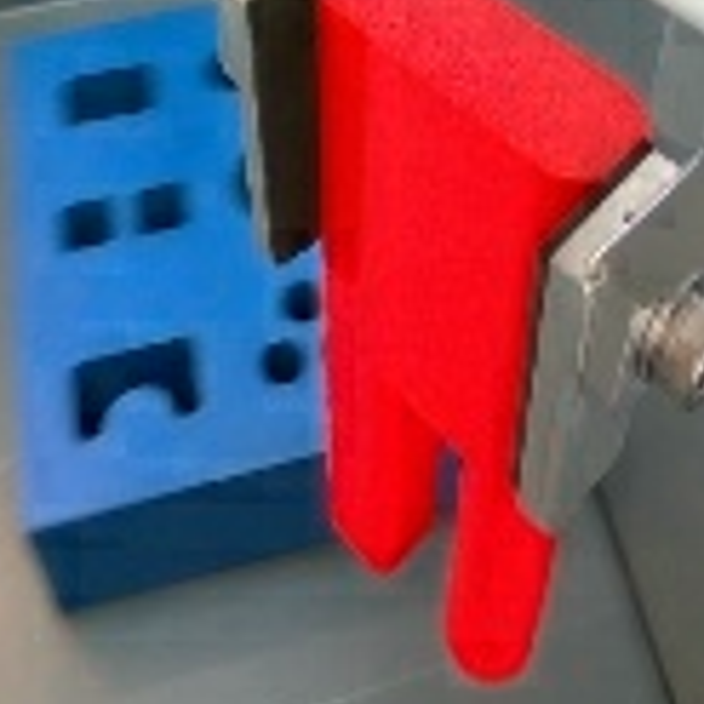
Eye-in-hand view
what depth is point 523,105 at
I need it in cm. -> About 11.8 cm
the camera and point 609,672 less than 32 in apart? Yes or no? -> Yes
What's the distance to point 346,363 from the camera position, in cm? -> About 16.2 cm
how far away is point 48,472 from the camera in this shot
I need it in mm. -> About 345 mm
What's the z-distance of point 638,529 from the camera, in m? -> About 0.369 m
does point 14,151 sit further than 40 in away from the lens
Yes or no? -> No
